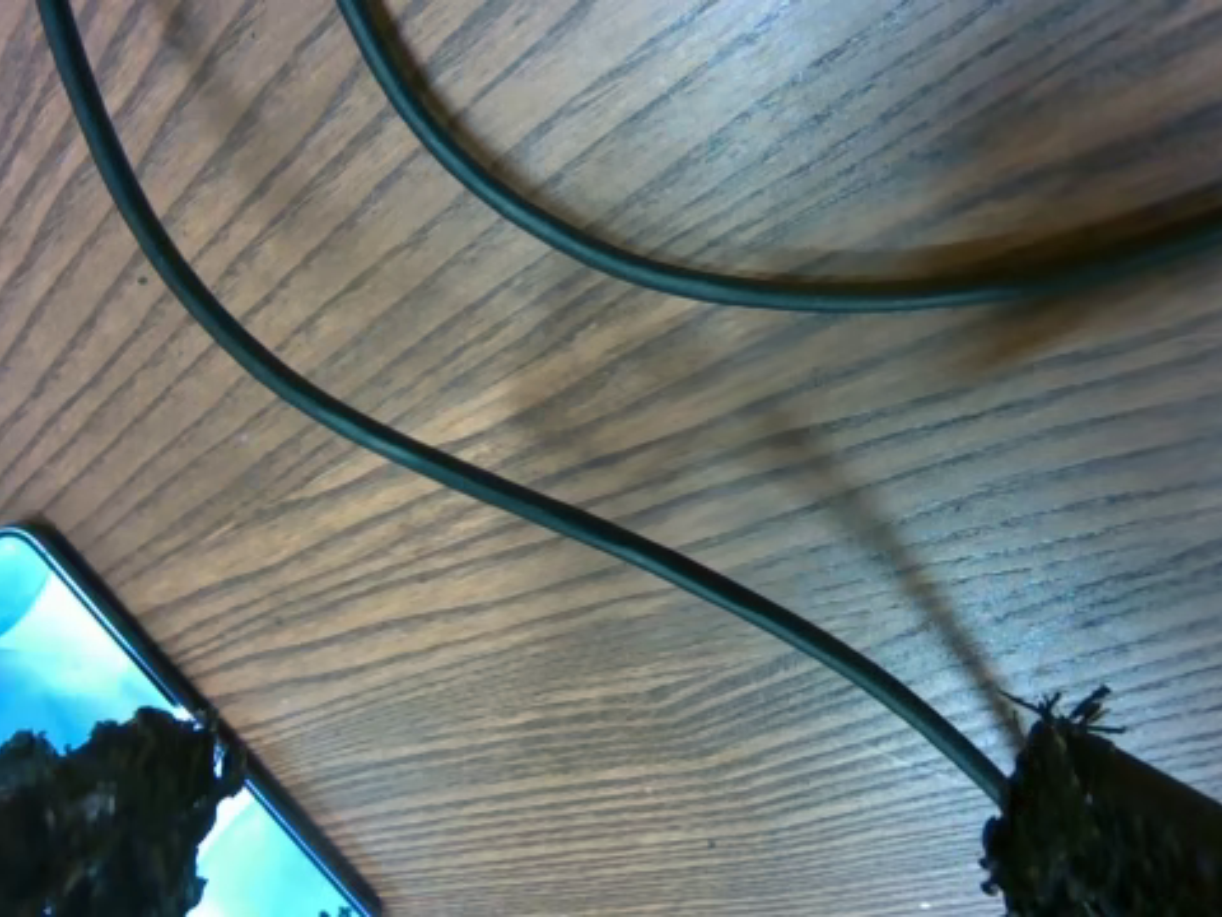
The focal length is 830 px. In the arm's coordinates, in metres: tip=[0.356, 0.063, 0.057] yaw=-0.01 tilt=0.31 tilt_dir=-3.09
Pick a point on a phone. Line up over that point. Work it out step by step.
Phone: pixel (6, 650)
Going straight down, the gripper lands at: (731, 494)
Error right in the image ≈ -0.199 m
Error up in the image ≈ -0.078 m
Image right, in the arm's axes = (cos(yaw), sin(yaw)) = (cos(-0.01), sin(-0.01)) = (1.000, -0.010)
Image up, in the arm's axes = (-sin(yaw), cos(yaw)) = (0.010, 1.000)
Move = error right * image right + error up * image up = -0.199 * (1.000, -0.010) + (-0.078) * (0.010, 1.000) = (-0.200, -0.076) m
Goal = tip + move = (0.356, 0.063) + (-0.200, -0.076) = (0.156, -0.013) m
Length of the move = sqrt((-0.200)^2 + (-0.076)^2) = 0.214 m
Lined up before moving (within 0.02 m)? 0.214 >= 0.02, so no
